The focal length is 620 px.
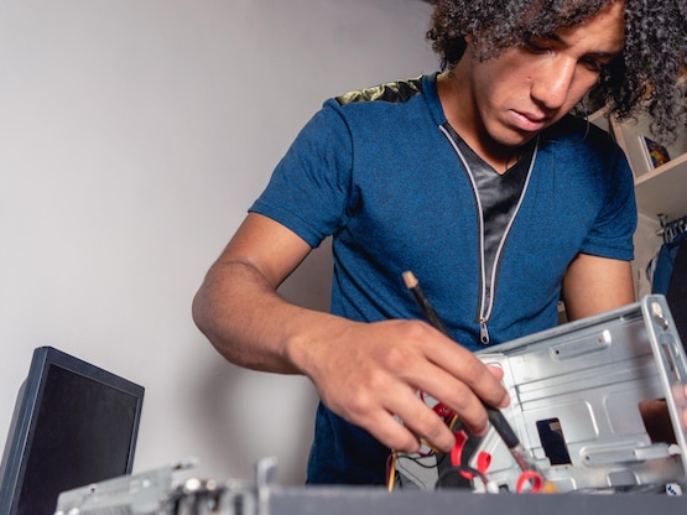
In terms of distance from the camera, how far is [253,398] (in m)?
1.48

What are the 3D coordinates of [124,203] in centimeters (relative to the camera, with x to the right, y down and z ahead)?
(-50, -12, 141)

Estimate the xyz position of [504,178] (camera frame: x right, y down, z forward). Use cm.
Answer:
(25, -12, 96)

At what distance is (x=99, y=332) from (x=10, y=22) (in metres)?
0.71

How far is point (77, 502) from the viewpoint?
1.49 feet

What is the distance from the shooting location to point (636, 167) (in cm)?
200

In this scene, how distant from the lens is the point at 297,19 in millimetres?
2038

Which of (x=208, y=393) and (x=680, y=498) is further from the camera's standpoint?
(x=208, y=393)

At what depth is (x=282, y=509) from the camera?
0.96 ft

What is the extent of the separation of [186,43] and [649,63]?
1.22m

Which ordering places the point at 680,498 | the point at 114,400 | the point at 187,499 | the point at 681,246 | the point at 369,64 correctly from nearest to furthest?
the point at 187,499 < the point at 680,498 < the point at 114,400 < the point at 681,246 < the point at 369,64

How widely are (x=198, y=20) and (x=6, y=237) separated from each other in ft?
2.89

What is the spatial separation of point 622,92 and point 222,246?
948 mm

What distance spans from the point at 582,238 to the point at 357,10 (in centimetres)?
153

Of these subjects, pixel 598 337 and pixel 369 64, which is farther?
pixel 369 64

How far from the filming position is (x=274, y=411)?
1496 millimetres

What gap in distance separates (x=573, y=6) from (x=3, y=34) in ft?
3.87

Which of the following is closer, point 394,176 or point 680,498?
point 680,498

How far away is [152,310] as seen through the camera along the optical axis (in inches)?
54.4

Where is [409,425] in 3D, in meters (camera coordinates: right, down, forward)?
(0.05, 0.13, 0.47)

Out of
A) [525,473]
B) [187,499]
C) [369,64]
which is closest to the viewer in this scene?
[187,499]

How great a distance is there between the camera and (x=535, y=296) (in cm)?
96

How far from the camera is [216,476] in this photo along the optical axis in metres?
1.35
